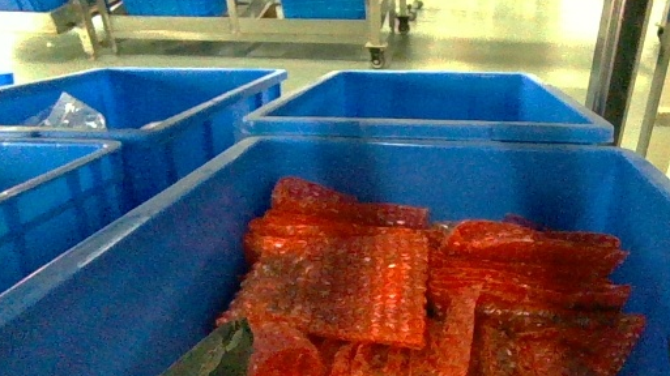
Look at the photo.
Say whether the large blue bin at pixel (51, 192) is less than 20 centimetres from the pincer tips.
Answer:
No.
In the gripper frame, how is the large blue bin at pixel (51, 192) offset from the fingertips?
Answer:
Left by 28.5 centimetres, then down by 11.3 centimetres, then forward by 27.1 centimetres.
